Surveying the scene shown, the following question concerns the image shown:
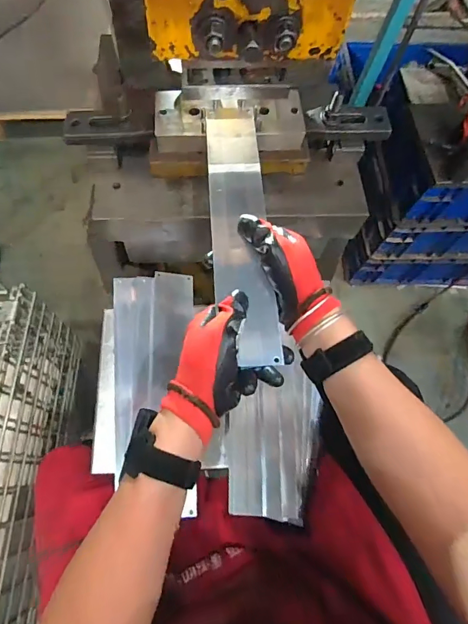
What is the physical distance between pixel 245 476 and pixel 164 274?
0.991 ft

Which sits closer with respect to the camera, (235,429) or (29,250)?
(235,429)

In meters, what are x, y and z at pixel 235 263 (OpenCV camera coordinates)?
(0.001, -0.054, 0.437)

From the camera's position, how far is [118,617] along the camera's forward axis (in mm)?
299

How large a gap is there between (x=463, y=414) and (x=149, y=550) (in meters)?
1.081

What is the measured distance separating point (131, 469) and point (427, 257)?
1.009 m

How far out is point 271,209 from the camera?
0.539m

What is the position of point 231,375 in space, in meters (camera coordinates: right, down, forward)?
(-0.004, 0.054, 0.378)

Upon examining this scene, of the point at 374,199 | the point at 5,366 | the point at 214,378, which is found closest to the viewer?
the point at 214,378

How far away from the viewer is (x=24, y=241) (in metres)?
1.167

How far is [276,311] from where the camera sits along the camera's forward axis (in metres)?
0.421

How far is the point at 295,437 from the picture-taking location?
0.547 metres

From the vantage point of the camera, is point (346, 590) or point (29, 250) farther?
point (29, 250)

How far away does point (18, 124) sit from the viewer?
50.73 inches

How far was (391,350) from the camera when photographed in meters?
1.244

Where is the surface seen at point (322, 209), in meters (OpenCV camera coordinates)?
(0.118, -0.141, 0.555)

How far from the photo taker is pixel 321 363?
1.289ft

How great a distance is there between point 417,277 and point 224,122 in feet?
2.983

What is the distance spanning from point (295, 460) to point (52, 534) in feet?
1.007

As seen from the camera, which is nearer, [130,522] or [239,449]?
[130,522]

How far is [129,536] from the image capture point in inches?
12.49

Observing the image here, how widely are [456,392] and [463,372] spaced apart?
5.9cm

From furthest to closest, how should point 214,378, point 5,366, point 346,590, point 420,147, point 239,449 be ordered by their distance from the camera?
point 420,147 → point 5,366 → point 239,449 → point 346,590 → point 214,378
